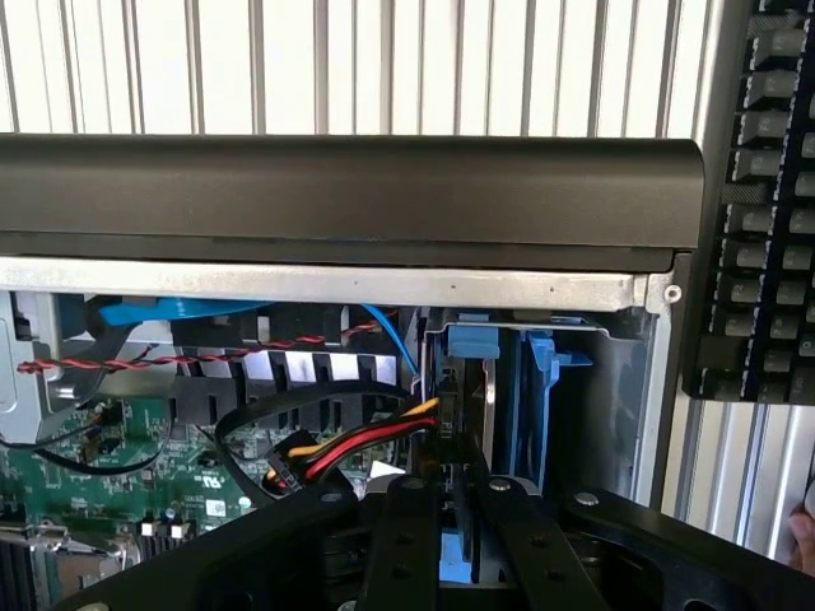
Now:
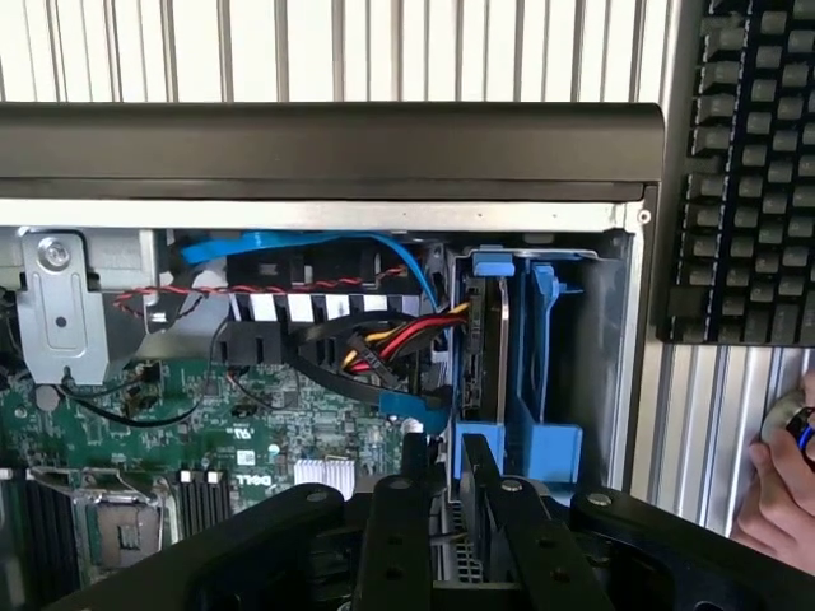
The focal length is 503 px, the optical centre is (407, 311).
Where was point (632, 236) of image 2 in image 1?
[655, 316]
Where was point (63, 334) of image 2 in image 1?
out of view
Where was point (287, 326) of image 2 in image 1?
[244, 383]
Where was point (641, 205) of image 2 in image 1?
[669, 278]
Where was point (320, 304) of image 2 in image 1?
[280, 361]
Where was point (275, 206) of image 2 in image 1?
[193, 269]
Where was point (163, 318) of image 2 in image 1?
[71, 394]
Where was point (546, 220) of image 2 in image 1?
[544, 295]
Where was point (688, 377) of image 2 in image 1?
[718, 438]
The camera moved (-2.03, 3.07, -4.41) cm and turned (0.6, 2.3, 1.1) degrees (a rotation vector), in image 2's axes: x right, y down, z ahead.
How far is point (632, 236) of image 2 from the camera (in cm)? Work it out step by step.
Same point in image 1: (655, 316)
Lens distortion: small
With the camera's turn undone = (655, 316) rotated by (-0.6, -2.3, -1.1) degrees = (630, 317)
Shift in y = 317 - 236 = 81 px
Pixels from centre = 317 - 311 = 6 px
Depth = (focal length · move down - pixels from centre · move ahead) / shift = (503 · 3.07 - 6 · (-4.41)) / 81 = (1544.21 - (-26.46)) / 81 = 1570.67 / 81 = 19.4 cm
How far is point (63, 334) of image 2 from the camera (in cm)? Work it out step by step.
Same point in image 1: out of view, so can't triangulate
Depth ≈ 27.7 cm
